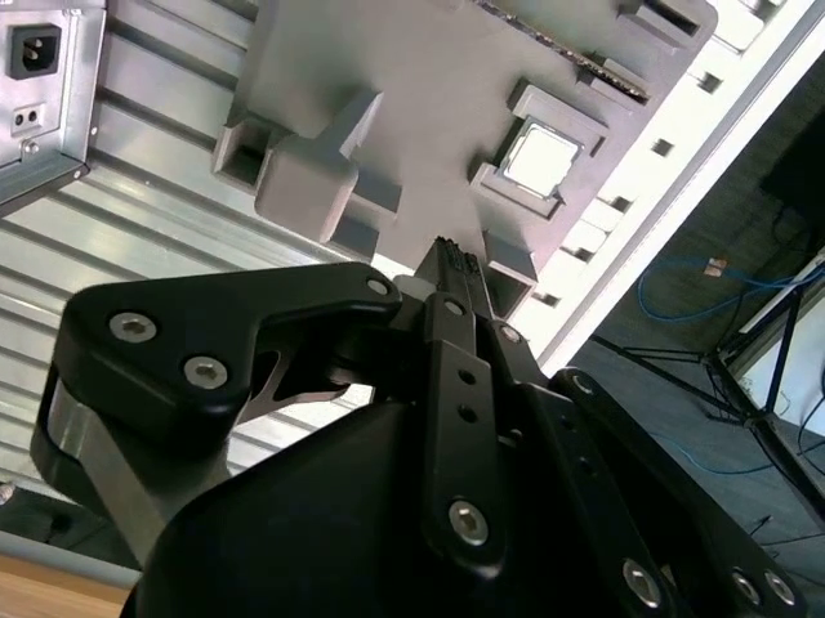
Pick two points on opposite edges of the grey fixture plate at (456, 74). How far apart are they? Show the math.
True size ~ 23.3 cm
Edge pixels: (221, 135), (638, 135)
Size in the image = 638 - 221 = 417 px
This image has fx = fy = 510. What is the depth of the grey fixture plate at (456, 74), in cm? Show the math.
Depth = focal length * true size / size in the image = 510 * 23.3 / 417 = 28.5 cm
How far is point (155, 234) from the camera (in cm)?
34.8
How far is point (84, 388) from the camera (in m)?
0.07
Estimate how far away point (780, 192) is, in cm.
113.8
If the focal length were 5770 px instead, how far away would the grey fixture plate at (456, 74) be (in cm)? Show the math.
Depth = focal length * true size / size in the image = 5770 * 23.3 / 417 = 322.4 cm
